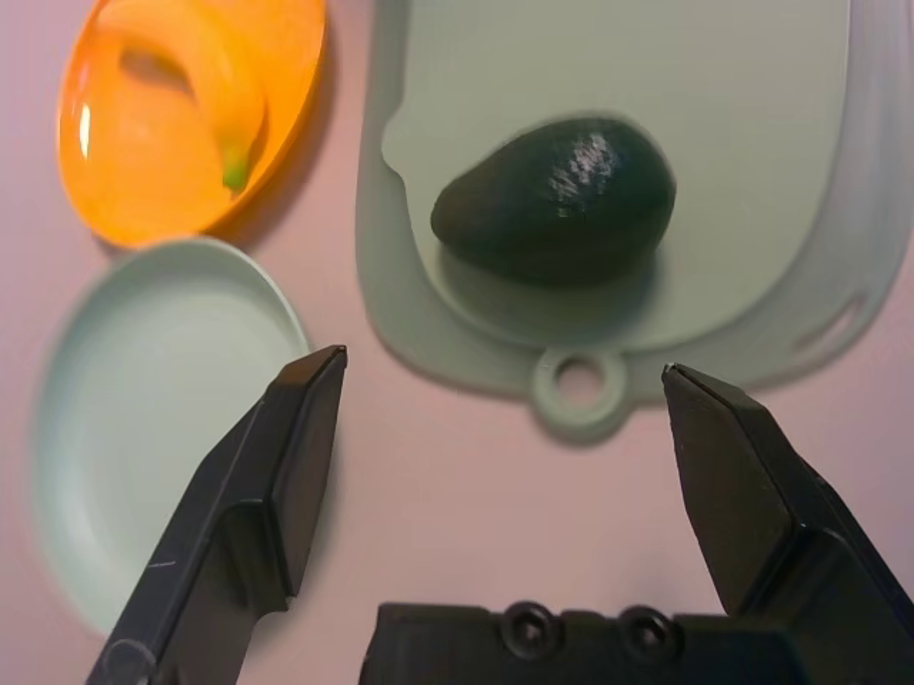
the dark green avocado located at (569, 206) width: 2.9in
nearer item, the banana located at (179, 32) vs the dark green avocado located at (569, 206): the dark green avocado
depth to the yellow plate located at (140, 170): 13.7in
